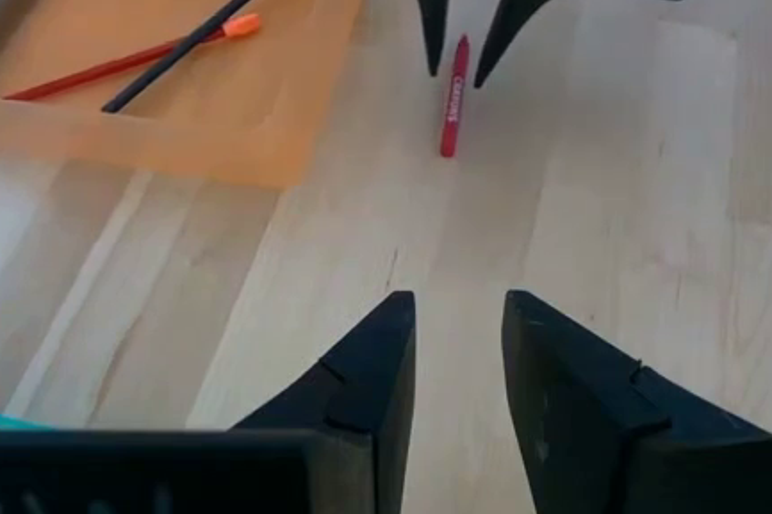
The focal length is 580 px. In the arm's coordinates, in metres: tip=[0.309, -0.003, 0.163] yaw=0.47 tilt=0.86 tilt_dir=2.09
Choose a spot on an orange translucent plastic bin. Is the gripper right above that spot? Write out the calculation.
Orange translucent plastic bin: pixel (98, 97)
Going straight down, the gripper lands at: (453, 457)
Offset right in the image ≈ -0.220 m
Offset up in the image ≈ 0.219 m
Image right, in the arm's axes = (cos(yaw), sin(yaw)) = (cos(0.47), sin(0.47)) = (0.892, 0.453)
Image up, in the arm's axes = (-sin(yaw), cos(yaw)) = (-0.453, 0.892)
Move = offset right × image right + offset up × image up = -0.220 × (0.892, 0.453) + 0.219 × (-0.453, 0.892) = (-0.295, 0.096) m
Goal = tip + move = (0.309, -0.003) + (-0.295, 0.096) = (0.014, 0.093) m
Distance to move = √((-0.295)² + 0.096²) = 0.310 m
Lined up (within 0.02 m)? 0.310 ≥ 0.02, so no
